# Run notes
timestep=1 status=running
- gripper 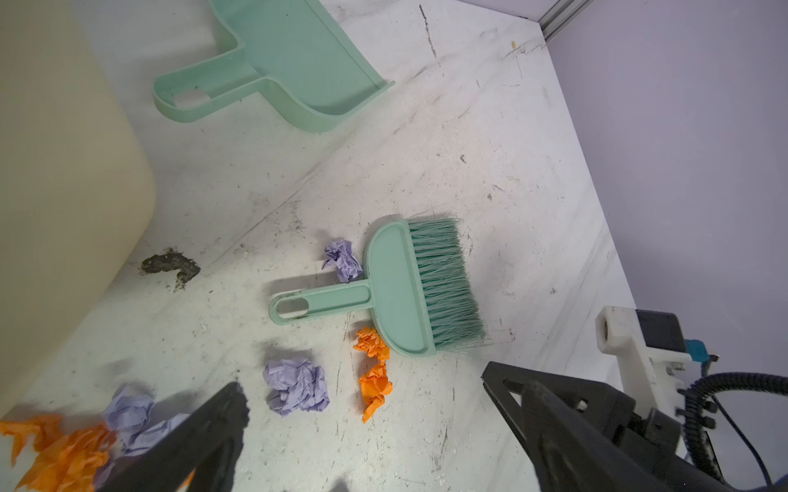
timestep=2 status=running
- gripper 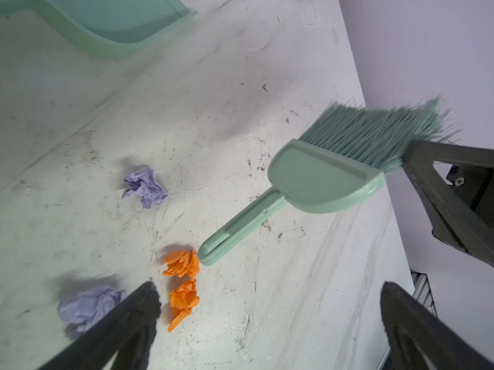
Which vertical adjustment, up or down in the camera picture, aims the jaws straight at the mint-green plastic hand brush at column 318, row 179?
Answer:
up
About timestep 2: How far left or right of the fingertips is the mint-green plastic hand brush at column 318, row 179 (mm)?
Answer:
33 right
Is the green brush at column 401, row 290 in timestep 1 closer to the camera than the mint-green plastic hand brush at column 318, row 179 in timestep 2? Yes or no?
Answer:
No.
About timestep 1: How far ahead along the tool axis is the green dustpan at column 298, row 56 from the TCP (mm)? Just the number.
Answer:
249
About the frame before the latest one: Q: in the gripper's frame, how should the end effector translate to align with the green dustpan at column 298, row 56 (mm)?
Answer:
81 left, then 117 up
